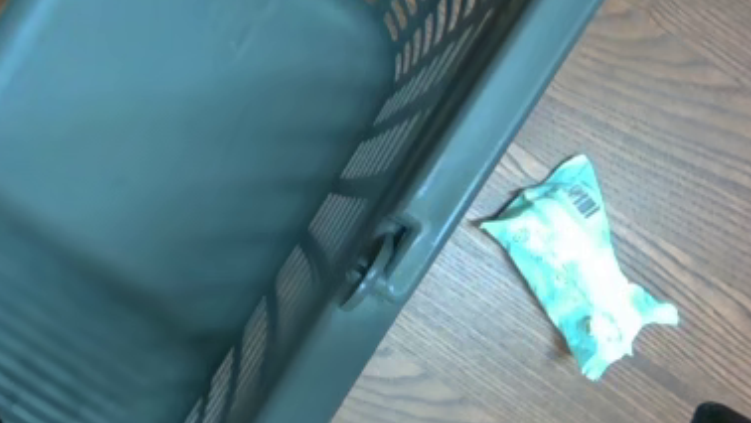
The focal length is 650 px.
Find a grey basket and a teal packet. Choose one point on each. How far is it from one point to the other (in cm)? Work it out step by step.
Grey basket: at (118, 90), depth ~ 41.7 cm
Teal packet: at (551, 229), depth ~ 43.8 cm
Difference across the image ~ 30.1 cm
Depth difference = 43.8 - 41.7 = 2.1 cm
Straight-line distance = sqrt(difference across the image**2 + depth difference**2) = sqrt(30.1**2 + 2.1**2) = 30.2 cm
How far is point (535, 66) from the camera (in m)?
0.157
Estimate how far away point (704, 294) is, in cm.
43.7
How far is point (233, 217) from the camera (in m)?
0.417
